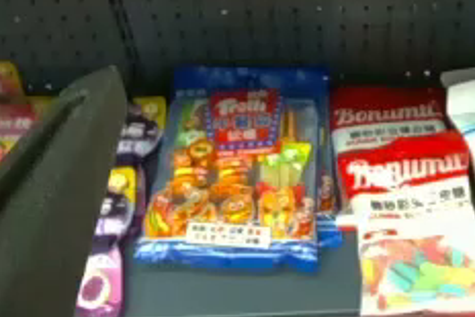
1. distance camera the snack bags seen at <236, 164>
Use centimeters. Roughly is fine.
Estimated at 65 cm.
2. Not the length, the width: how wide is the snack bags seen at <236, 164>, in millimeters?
I'd say 163 mm.
